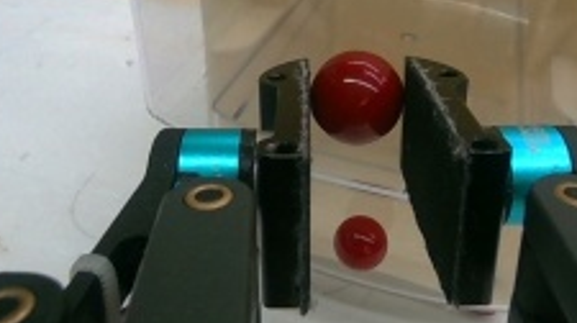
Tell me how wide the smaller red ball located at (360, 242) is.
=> 16 mm
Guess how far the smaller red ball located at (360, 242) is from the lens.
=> 174 mm
